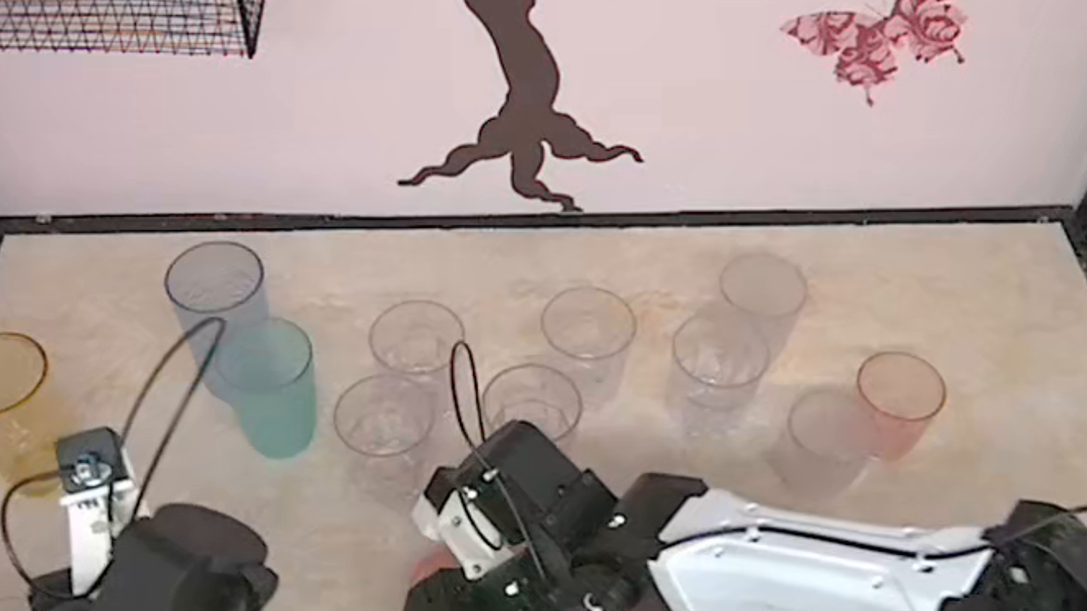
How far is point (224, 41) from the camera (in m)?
0.890
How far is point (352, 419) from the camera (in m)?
1.001
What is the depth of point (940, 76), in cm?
116.1
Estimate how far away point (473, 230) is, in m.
1.226
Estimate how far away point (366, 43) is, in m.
1.127
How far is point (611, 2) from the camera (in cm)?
109.6
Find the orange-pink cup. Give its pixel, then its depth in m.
(902, 393), 1.006 m
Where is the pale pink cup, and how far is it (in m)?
(830, 427), 0.988 m
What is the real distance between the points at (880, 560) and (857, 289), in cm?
68.8
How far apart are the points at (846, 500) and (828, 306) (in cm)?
22.5
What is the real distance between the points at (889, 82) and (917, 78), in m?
0.028
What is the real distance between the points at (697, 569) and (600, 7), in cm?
63.9
